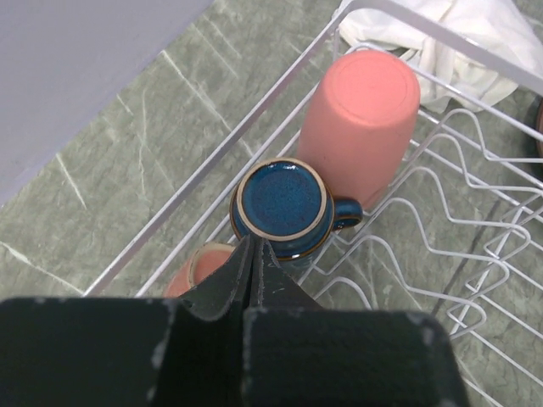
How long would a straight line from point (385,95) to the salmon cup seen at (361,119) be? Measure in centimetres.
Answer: Close to 1.9 cm.
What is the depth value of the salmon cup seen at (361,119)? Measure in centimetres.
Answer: Somewhere near 17.1 cm.
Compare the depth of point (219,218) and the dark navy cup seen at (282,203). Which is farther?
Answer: Point (219,218) is farther.
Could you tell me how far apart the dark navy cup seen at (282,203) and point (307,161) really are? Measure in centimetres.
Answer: Straight line: 5.3 cm.
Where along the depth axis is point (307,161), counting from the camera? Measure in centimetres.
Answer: I'd say 22.6 cm.
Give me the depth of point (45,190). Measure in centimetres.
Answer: Its depth is about 30.1 cm.
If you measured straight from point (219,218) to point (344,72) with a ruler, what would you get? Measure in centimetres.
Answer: roughly 16.4 cm
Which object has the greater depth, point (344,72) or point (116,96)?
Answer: It would be point (116,96).
